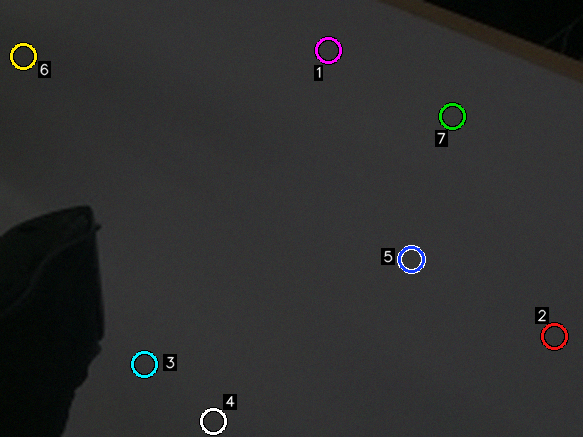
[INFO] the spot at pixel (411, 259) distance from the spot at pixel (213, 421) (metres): 0.100
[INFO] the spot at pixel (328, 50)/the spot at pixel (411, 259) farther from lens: spot at pixel (328, 50)
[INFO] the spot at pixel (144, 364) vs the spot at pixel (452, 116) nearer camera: spot at pixel (144, 364)
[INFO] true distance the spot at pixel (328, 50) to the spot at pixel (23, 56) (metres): 0.172
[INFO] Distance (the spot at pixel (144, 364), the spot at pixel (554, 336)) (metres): 0.139
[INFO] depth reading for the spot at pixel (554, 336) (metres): 0.209
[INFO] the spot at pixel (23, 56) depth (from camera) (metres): 0.303
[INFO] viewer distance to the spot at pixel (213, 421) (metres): 0.166
